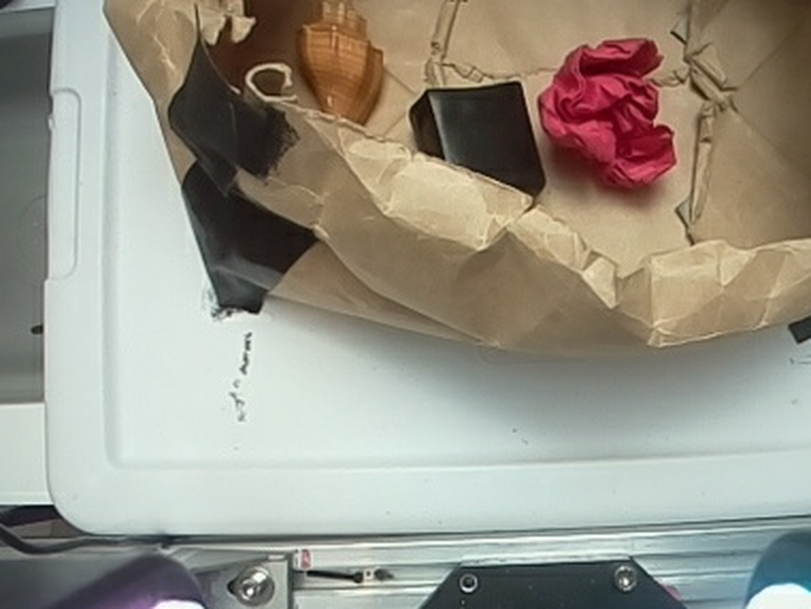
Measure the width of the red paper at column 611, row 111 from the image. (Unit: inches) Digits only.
1.7
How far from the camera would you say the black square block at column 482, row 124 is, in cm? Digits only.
27.2
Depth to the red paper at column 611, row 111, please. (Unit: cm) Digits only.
26.3
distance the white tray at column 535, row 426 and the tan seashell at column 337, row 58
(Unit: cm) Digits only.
16.7
